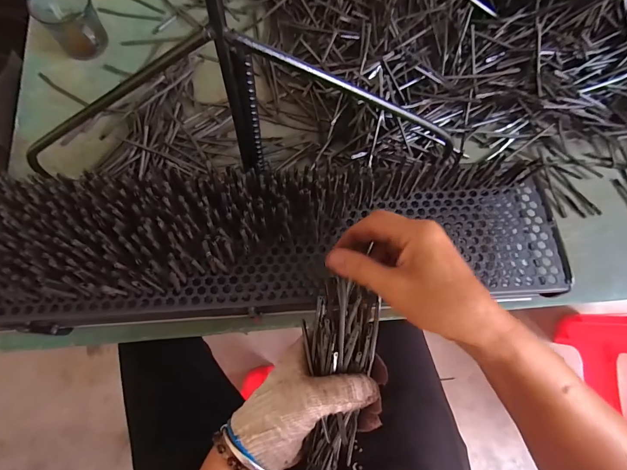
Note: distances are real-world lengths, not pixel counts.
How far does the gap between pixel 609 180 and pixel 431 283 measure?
416 millimetres

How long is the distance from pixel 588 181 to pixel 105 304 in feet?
1.96

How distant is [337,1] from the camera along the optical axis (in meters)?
0.50

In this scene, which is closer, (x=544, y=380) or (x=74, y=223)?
(x=544, y=380)

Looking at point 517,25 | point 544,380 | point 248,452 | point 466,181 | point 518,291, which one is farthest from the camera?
point 517,25

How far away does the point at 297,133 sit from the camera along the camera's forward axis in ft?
1.52

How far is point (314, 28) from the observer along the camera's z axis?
512 millimetres

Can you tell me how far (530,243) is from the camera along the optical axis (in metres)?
0.35

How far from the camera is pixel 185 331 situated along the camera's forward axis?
0.38 m

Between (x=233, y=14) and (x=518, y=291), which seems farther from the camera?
(x=233, y=14)

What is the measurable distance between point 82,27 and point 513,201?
1.834 ft

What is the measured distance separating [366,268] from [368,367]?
0.305 feet

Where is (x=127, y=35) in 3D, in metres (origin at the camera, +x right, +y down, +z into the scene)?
(-0.281, -0.299, 0.502)

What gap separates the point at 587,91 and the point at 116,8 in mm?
682

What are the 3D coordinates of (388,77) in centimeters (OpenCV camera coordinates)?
(9.4, -20.2, 45.1)

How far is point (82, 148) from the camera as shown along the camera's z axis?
1.419 feet

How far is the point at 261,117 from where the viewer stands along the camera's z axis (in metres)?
0.46

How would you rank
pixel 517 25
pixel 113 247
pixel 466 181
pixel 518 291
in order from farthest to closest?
pixel 517 25, pixel 466 181, pixel 518 291, pixel 113 247

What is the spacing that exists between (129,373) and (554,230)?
0.55 m

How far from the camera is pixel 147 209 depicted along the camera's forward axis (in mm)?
295

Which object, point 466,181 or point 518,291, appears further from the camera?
point 466,181

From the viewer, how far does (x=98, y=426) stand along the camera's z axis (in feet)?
2.82

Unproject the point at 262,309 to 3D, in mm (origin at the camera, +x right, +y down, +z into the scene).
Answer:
(-49, 70, 311)
